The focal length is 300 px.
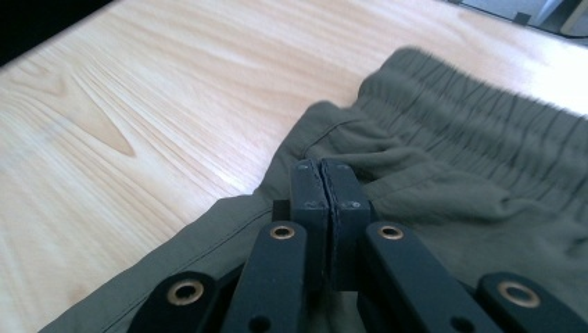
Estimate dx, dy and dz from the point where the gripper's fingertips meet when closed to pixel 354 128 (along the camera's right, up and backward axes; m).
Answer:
(0.014, 0.021, -0.003)

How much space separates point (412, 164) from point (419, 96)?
0.050m

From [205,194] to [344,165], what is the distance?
0.071 metres

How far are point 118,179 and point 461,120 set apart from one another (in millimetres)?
161

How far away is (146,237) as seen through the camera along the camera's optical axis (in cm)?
13.1

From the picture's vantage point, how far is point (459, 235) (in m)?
0.087

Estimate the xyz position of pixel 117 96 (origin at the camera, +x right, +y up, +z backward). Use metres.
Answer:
(-0.103, 0.041, -0.176)

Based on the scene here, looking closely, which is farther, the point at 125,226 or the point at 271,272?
the point at 125,226

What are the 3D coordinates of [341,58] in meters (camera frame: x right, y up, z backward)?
(0.028, 0.062, -0.174)

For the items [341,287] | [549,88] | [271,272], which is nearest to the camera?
[271,272]

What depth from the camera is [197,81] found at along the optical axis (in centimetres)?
17.6

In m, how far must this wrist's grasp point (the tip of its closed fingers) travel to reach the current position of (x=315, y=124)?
0.025

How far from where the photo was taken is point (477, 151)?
12.2cm

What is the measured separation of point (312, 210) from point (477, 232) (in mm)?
49

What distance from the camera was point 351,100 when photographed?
15.8cm

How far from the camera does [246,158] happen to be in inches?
5.75

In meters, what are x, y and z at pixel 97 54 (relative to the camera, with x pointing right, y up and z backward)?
(-0.129, 0.073, -0.197)

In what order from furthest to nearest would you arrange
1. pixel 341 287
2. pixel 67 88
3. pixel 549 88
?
pixel 67 88 → pixel 549 88 → pixel 341 287

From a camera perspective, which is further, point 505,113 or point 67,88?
point 67,88

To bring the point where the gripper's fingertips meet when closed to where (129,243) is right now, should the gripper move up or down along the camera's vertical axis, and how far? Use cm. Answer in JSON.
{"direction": "down", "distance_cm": 2.7}

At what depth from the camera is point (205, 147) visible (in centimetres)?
15.2

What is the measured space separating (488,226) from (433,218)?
1.5 centimetres

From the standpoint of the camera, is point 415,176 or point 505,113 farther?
point 505,113

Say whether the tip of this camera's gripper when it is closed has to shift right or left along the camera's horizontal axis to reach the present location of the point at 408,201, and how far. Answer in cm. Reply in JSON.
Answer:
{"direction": "right", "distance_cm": 2.6}

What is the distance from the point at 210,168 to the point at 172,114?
0.044 meters

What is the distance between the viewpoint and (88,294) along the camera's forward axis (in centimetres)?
12.1

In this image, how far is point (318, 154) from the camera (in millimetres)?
114
